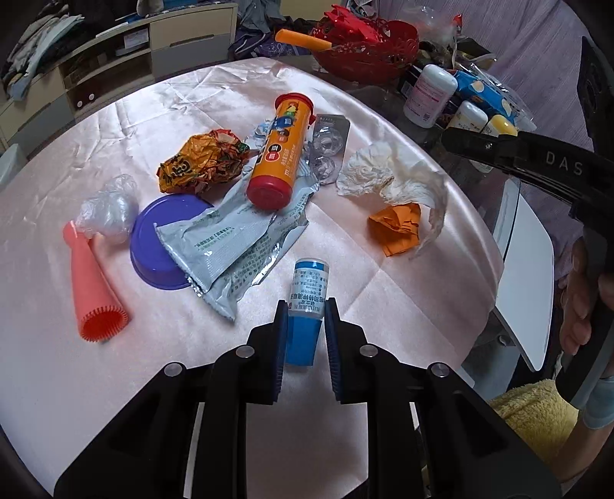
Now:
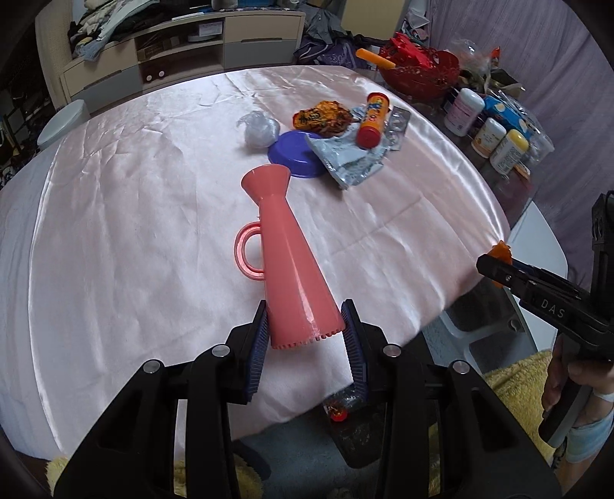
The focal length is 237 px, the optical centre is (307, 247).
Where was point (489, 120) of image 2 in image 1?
[466, 104]
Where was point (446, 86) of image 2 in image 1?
[403, 64]
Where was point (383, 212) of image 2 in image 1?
hidden
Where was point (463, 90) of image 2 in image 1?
[428, 68]
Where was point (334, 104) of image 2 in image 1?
[211, 137]
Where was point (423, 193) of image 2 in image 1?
[378, 260]
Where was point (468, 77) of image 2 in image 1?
[429, 50]
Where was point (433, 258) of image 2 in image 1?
hidden
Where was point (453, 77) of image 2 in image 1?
[411, 52]
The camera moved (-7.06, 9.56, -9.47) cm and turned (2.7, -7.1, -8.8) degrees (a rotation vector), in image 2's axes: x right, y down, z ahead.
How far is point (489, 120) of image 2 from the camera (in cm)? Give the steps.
In image 1: (466, 104)
Lens distortion: too large to triangulate
Estimated depth ~ 32.5 cm
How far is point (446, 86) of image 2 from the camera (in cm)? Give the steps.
In image 1: (403, 64)
Lens distortion: too large to triangulate
Estimated depth ~ 37.5 cm
